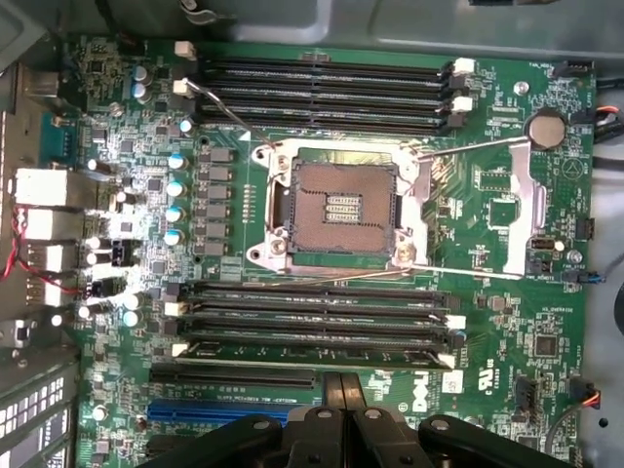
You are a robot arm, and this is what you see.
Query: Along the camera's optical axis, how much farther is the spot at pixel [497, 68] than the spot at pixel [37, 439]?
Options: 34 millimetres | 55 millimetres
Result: 34 millimetres
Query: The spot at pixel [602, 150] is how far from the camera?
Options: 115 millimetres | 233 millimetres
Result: 233 millimetres
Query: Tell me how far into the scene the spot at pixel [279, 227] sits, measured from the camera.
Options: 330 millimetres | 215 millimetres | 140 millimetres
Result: 215 millimetres
